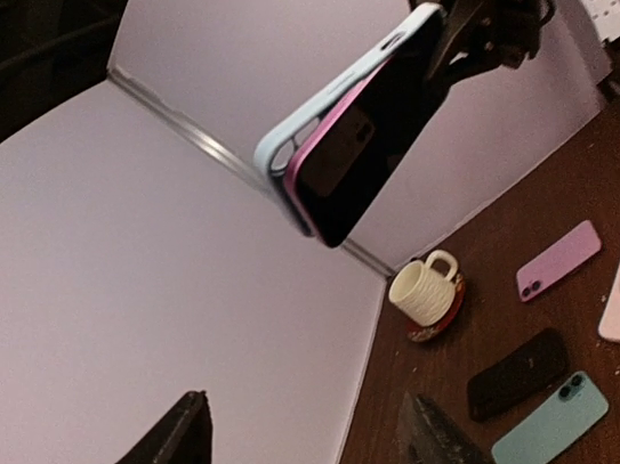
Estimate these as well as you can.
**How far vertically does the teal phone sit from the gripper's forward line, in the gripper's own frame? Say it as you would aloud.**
down two hundred thirty-five millimetres

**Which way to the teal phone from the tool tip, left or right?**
right

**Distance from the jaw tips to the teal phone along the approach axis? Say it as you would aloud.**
one hundred thirty-two millimetres

